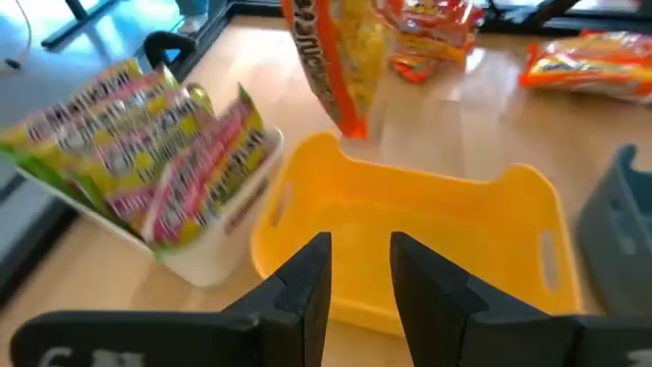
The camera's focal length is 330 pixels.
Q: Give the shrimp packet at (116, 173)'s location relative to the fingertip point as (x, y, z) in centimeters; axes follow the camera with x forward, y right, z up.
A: (13.1, -16.6, 2.9)
